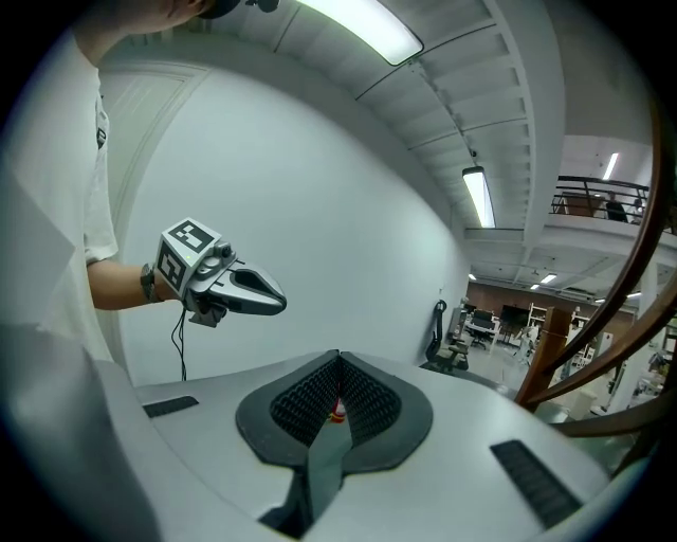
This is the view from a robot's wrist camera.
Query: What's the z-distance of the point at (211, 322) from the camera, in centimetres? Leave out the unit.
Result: 21.5
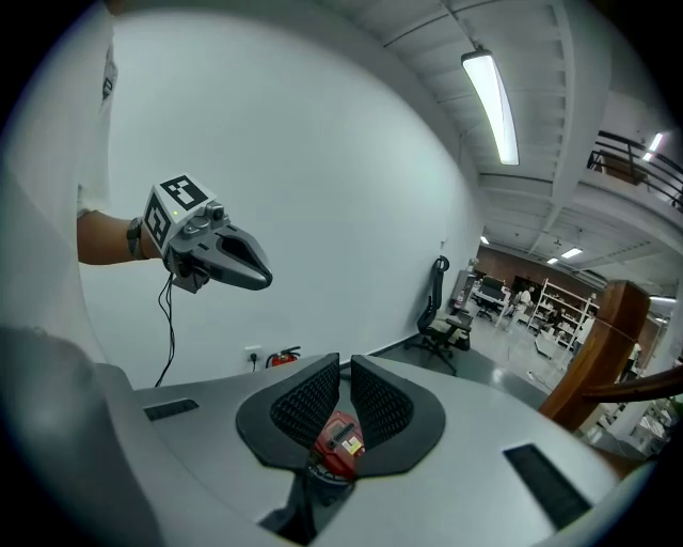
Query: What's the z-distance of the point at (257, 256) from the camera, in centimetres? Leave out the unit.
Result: 21.1
